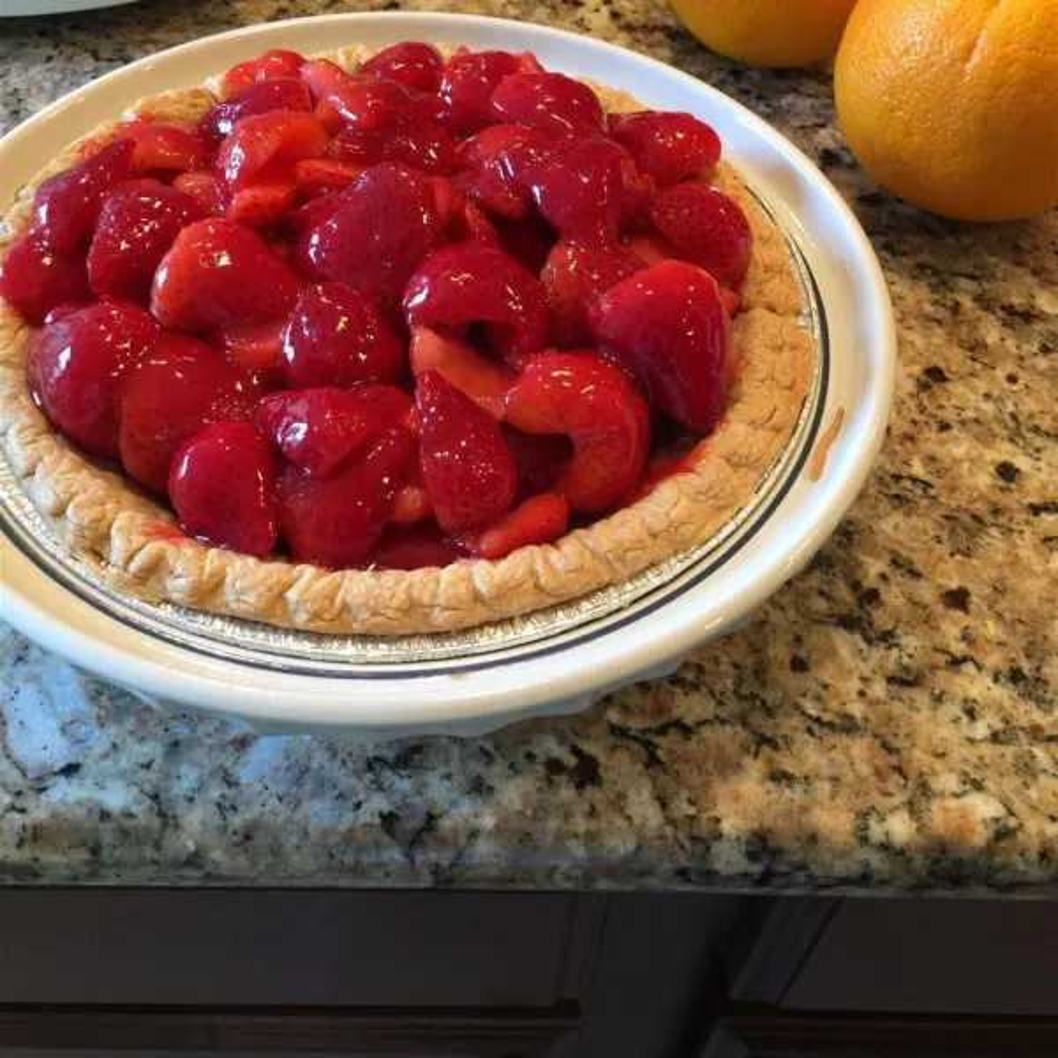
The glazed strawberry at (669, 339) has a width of 1 inch.
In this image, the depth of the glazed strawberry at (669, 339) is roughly 16 inches.
